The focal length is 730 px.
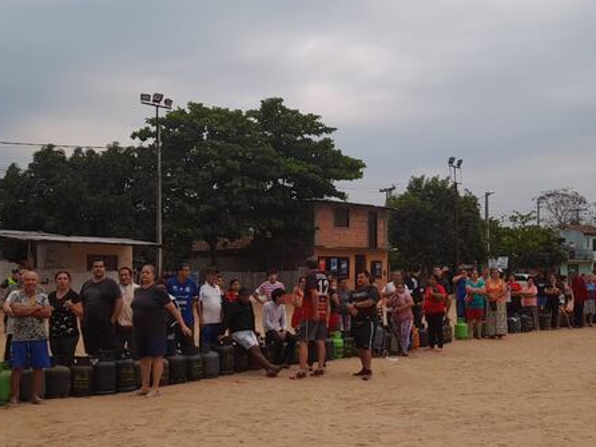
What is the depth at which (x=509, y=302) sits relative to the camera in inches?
803

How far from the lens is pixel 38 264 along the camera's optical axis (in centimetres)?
2789

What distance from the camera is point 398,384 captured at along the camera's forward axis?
1102 cm

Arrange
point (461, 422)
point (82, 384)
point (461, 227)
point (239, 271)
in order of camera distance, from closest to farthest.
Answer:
point (461, 422), point (82, 384), point (239, 271), point (461, 227)

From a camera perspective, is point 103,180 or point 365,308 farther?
point 103,180

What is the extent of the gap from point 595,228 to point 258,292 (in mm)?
72170

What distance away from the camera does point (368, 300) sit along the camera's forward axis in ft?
38.0

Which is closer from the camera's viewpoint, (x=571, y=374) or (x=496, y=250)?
(x=571, y=374)

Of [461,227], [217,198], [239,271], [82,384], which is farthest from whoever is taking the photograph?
[461,227]

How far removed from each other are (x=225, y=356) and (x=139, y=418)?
11.6ft

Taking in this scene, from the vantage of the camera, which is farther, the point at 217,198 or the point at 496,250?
the point at 496,250

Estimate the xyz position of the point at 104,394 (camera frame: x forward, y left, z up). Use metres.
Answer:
(10.38, 2.74, -2.44)

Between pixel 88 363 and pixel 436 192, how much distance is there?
40.2m

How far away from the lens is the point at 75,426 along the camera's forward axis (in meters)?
8.35

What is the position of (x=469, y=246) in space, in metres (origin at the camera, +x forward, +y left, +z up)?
(48.05, -11.39, -1.52)

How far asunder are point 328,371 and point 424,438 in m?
5.01

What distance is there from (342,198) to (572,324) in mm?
19185

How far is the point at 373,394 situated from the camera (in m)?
10.2

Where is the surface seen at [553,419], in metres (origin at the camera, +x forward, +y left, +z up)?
(8.34, -3.00, -2.30)

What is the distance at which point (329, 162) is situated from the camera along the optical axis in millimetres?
37638

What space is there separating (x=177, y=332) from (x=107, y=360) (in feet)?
4.97

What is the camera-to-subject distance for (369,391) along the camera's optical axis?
34.2 feet

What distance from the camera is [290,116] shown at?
37.3 metres
